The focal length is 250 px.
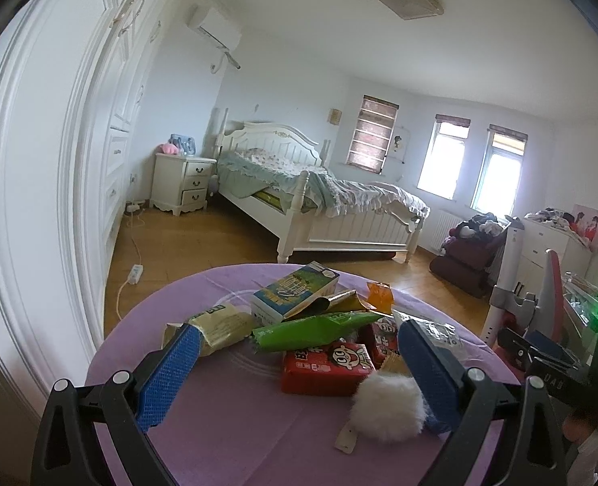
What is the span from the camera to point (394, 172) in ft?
12.974

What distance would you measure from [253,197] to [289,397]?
2029 mm

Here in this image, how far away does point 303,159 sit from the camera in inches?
147.70

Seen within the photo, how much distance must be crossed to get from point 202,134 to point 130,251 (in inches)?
76.33

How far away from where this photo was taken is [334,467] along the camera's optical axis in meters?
0.121

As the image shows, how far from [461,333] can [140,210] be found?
2577 mm

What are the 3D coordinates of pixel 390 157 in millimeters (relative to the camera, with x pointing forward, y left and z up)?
(3994, -1621, 1532)

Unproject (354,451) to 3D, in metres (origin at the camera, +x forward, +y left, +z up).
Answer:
(0.136, -0.043, -0.158)

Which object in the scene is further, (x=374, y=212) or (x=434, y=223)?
(x=434, y=223)

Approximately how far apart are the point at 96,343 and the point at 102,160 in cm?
57.9

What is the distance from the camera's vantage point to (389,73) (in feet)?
10.399

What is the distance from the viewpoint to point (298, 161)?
12.141 ft

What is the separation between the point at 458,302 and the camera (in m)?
2.010

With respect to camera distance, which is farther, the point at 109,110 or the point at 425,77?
the point at 425,77

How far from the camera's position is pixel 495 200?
2648 mm

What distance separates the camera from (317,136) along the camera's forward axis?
3.811 meters

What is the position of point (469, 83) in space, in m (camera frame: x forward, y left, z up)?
(2.368, -2.441, 2.344)

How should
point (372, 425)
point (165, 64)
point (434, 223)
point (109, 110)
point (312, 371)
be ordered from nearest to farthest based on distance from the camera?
point (372, 425) → point (312, 371) → point (109, 110) → point (165, 64) → point (434, 223)

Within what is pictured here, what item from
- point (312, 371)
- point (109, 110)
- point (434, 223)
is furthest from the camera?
point (434, 223)

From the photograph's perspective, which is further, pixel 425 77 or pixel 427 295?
pixel 425 77

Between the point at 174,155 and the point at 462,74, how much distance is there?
377.3 centimetres

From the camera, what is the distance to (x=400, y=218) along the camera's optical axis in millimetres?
2370

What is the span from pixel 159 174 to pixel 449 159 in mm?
3943
